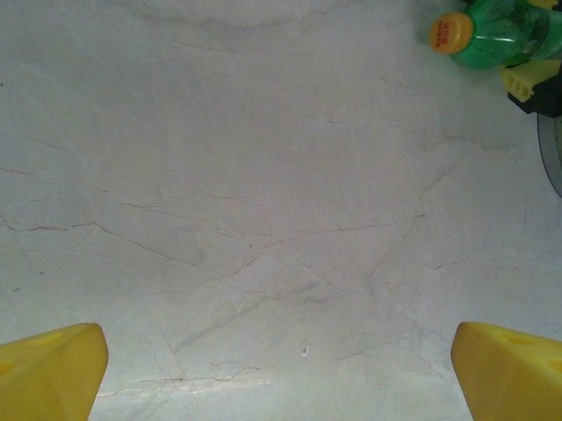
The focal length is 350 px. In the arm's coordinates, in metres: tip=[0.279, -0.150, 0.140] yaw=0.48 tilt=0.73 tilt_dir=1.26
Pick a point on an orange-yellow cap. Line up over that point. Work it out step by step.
Orange-yellow cap: pixel (451, 31)
Going straight down, the gripper lands at: (163, 280)
Error right in the picture ≈ 0.212 m
Error up in the picture ≈ 0.184 m
Picture right, in the arm's axes = (cos(yaw), sin(yaw)) = (cos(0.48), sin(0.48)) = (0.887, 0.462)
Picture up, in the arm's axes = (-sin(yaw), cos(yaw)) = (-0.462, 0.887)
Move = error right × picture right + error up × picture up = 0.212 × (0.887, 0.462) + 0.184 × (-0.462, 0.887) = (0.103, 0.261) m
New position = tip + move = (0.279, -0.150) + (0.103, 0.261) = (0.382, 0.111) m
Distance to move = √(0.103² + 0.261²) = 0.281 m
Lined up already (within 0.02 m)? 0.281 ≥ 0.02, so no
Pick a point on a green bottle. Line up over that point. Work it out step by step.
Green bottle: pixel (496, 32)
Going straight down, the gripper lands at: (163, 280)
Error right in the picture ≈ 0.248 m
Error up in the picture ≈ 0.186 m
Picture right, in the arm's axes = (cos(yaw), sin(yaw)) = (cos(0.48), sin(0.48)) = (0.887, 0.462)
Picture up, in the arm's axes = (-sin(yaw), cos(yaw)) = (-0.462, 0.887)
Move = error right × picture right + error up × picture up = 0.248 × (0.887, 0.462) + 0.186 × (-0.462, 0.887) = (0.134, 0.280) m
New position = tip + move = (0.279, -0.150) + (0.134, 0.280) = (0.413, 0.130) m
Distance to move = √(0.134² + 0.280²) = 0.310 m
Lined up already (within 0.02 m)? 0.310 ≥ 0.02, so no
